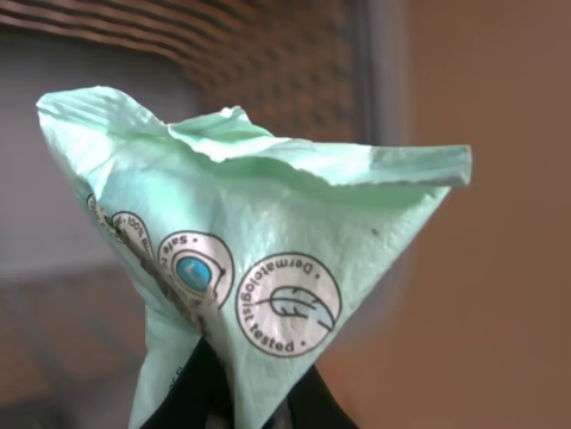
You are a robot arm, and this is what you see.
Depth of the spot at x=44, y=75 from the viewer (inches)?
13.7 in
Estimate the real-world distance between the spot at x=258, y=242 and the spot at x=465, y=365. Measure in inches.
22.9 in
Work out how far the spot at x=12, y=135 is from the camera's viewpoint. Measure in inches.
13.0 in
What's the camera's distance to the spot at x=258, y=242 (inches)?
2.9 in
